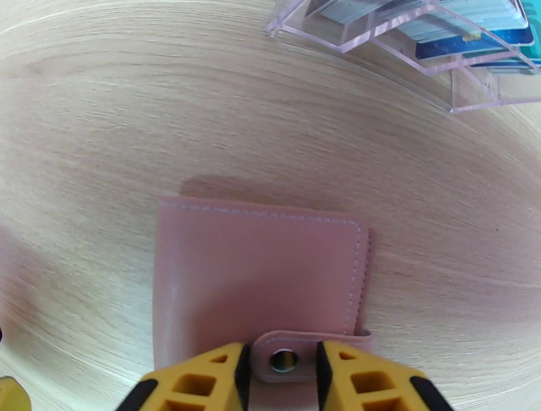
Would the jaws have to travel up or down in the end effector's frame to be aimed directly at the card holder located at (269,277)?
Up.
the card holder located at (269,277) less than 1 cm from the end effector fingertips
No.
